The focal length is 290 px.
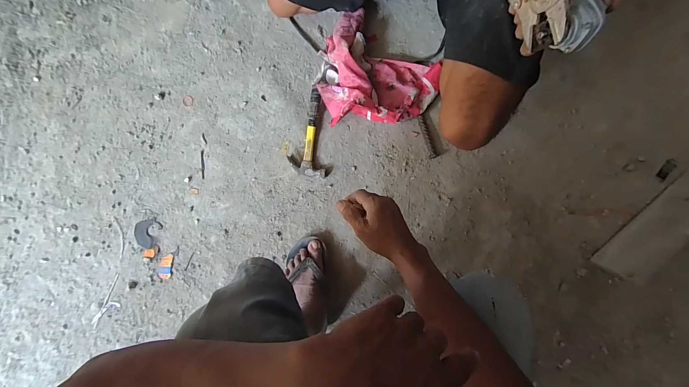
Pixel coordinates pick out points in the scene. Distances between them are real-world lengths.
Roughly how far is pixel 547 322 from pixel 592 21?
0.665 meters

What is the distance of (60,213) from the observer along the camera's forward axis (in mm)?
806

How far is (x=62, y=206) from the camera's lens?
31.65 inches

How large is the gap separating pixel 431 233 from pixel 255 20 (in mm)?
704

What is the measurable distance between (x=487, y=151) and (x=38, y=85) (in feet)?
4.055

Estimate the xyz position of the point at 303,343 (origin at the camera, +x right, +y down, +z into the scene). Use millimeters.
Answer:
(-27, 100, 192)

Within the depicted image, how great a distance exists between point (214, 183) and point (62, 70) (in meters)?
0.542

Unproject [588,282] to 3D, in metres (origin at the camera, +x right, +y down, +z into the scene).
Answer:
(0.584, 0.213, 0.696)

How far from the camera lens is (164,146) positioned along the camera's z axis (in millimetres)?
799

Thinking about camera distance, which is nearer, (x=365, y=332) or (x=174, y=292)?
(x=365, y=332)

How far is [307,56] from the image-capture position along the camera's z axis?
2.435 ft

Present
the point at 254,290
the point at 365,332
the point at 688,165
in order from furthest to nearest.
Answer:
the point at 688,165 > the point at 254,290 > the point at 365,332

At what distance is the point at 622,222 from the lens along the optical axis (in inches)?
27.23

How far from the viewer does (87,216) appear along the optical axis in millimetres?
805

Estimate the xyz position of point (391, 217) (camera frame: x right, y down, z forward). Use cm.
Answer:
(6.8, 3.5, 42.1)

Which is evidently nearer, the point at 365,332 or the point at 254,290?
the point at 365,332

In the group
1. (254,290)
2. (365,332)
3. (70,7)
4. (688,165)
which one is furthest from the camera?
(70,7)

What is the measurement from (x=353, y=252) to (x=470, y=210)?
0.306 metres

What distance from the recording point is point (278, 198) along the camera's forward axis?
752mm

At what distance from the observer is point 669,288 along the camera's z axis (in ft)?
2.254

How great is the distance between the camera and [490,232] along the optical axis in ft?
2.340

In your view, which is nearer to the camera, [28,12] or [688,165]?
[688,165]

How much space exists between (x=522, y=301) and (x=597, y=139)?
0.521 m
